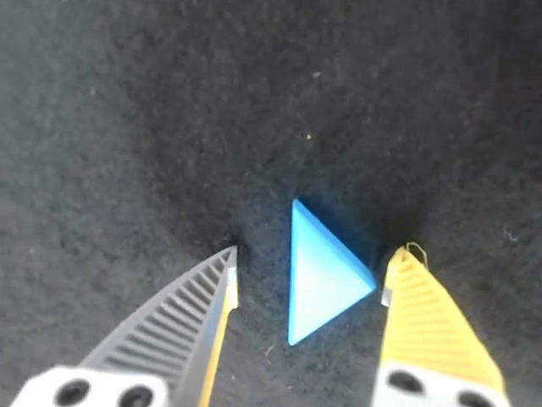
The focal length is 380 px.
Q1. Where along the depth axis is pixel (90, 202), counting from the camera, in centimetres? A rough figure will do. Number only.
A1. 10

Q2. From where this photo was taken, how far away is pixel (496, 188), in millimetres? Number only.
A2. 100

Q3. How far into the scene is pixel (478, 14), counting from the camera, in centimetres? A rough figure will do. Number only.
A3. 8

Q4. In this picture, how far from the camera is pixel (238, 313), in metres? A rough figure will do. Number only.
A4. 0.12

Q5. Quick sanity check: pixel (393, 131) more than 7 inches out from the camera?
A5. No.

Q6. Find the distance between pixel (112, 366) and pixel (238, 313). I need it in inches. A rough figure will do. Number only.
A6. 2

